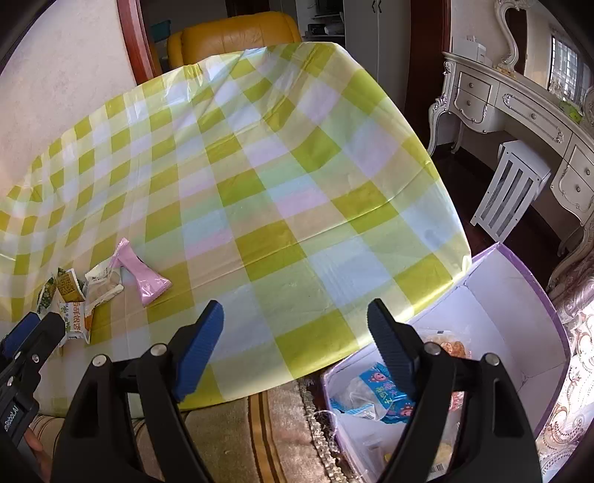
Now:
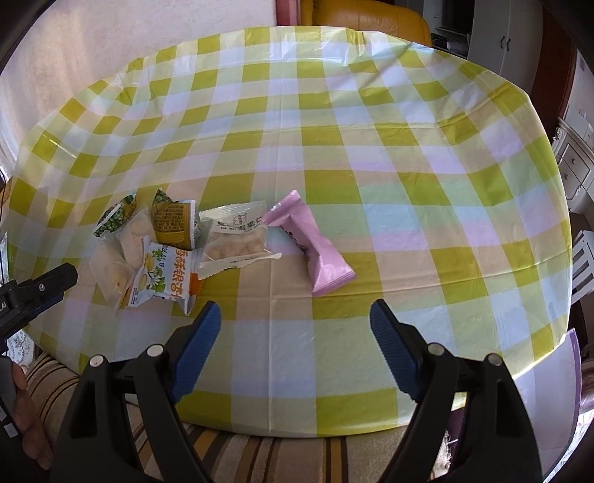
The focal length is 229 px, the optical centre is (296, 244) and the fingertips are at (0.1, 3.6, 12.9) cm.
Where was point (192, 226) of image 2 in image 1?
[77, 285]
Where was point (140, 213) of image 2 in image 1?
[56, 288]
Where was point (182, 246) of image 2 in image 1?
[78, 300]
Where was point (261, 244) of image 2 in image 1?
[114, 283]
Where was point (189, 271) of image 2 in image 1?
[83, 314]
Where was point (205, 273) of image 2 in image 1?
[87, 313]
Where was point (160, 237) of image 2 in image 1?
[65, 298]
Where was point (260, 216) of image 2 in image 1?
[113, 264]
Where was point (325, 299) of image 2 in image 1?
[155, 307]
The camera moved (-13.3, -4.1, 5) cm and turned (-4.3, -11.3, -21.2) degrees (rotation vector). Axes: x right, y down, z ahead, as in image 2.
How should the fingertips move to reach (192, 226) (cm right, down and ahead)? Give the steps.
Same point in image 1: (77, 285)
Lens distortion: too large to triangulate
Depth by eye ≈ 16.9 cm
Right of the camera ≈ -8.3 cm
Down from the camera ≈ -1.5 cm
From the fingertips = (right, down, depth) − fingertips = (-8.3, -1.5, 16.9) − (0.1, 3.6, 12.9) = (-8.4, -5.1, 4.0) cm
Between the fingers? no
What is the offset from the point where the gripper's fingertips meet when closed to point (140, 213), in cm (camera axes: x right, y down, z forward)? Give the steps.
Same point in image 1: (56, 288)
Lens distortion: too large to triangulate
Depth by eye ≈ 20.0 cm
Right of the camera ≈ -16.5 cm
Down from the camera ≈ -3.3 cm
From the fingertips = (right, down, depth) − fingertips = (-16.5, -3.3, 20.0) − (0.1, 3.6, 12.9) = (-16.6, -6.9, 7.1) cm
Between the fingers? no
